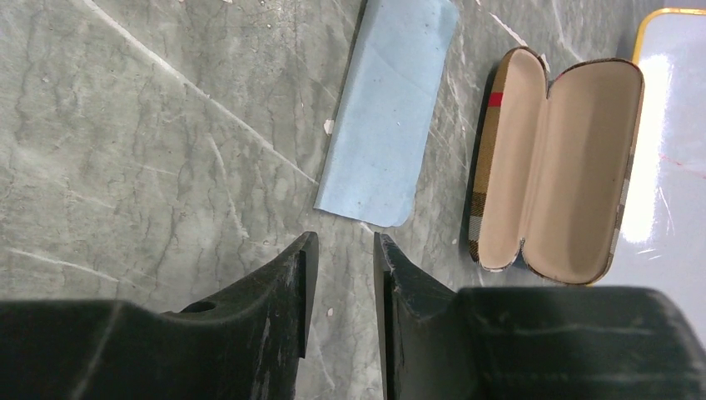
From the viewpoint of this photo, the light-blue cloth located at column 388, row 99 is 19.9 centimeters away.
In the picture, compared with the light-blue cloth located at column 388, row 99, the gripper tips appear lower.
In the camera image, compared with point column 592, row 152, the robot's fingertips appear lower.
